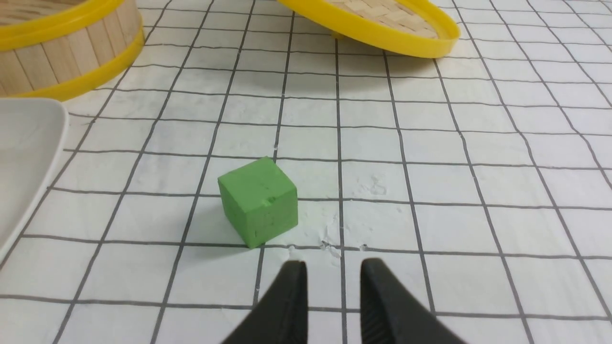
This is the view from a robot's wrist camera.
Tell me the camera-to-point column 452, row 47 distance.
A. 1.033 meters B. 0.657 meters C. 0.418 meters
C.
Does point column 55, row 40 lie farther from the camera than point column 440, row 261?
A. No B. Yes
B.
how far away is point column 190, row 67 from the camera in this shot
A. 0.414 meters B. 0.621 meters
A.
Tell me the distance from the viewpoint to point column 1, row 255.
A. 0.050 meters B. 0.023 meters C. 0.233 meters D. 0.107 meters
C.
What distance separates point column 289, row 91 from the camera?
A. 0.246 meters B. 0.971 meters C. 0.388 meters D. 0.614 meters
C.
